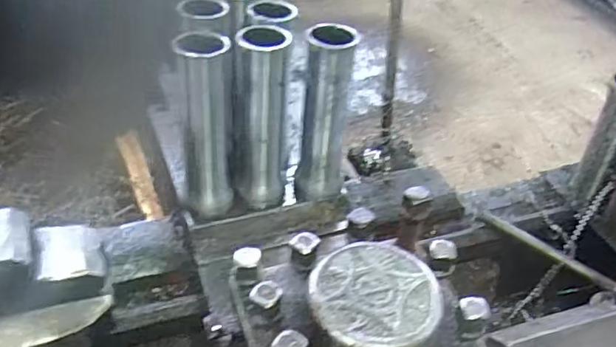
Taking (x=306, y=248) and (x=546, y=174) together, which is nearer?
(x=306, y=248)

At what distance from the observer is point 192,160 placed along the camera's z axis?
1.919 feet

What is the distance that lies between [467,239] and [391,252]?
15.36 inches

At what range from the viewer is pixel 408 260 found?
37.6 centimetres

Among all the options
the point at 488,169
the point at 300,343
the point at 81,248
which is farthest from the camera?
the point at 488,169

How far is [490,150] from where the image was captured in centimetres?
223.1

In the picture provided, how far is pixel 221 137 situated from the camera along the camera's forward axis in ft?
1.909

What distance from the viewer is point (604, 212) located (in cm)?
73.9

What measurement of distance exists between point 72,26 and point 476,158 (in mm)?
1741

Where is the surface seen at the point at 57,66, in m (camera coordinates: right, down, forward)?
(-1.061, -0.452, 2.440)

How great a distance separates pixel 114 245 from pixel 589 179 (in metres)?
0.611

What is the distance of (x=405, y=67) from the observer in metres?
2.441

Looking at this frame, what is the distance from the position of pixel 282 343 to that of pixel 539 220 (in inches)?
21.24

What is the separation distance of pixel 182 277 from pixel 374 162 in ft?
0.967

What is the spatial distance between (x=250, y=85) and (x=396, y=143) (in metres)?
0.315

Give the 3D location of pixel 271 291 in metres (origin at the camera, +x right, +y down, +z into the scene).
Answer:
(-0.023, 0.074, 0.362)

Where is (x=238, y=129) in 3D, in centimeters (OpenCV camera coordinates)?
(-7.1, -4.4, 58.3)

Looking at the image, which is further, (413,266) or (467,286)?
(467,286)

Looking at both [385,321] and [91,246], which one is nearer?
[385,321]

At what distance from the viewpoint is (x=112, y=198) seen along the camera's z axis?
1.797 meters

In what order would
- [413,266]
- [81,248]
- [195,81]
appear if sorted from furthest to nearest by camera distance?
[195,81], [81,248], [413,266]

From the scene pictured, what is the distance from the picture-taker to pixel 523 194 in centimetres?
80.6

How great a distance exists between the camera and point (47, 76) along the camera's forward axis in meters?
2.424
